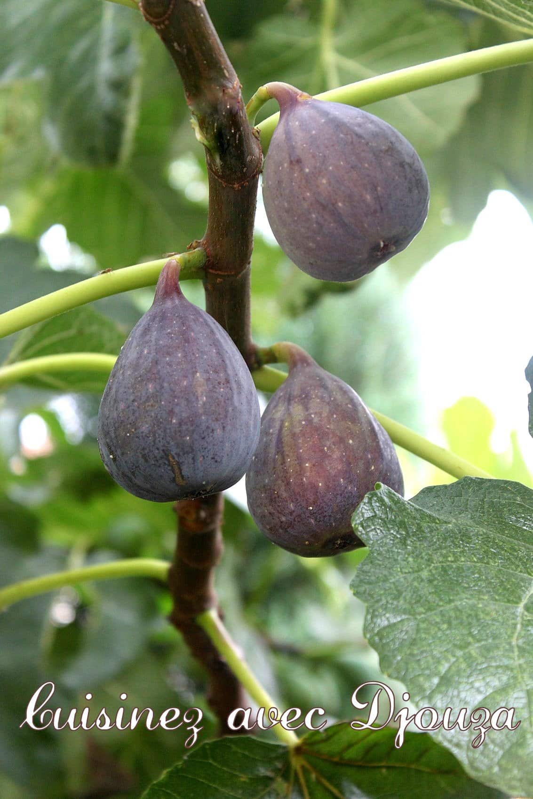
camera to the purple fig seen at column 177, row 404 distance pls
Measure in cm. 33.3
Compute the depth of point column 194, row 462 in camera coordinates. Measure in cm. 33.7
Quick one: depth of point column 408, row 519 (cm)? 35.2
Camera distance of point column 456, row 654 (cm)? 32.4
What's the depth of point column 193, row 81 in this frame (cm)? 32.8
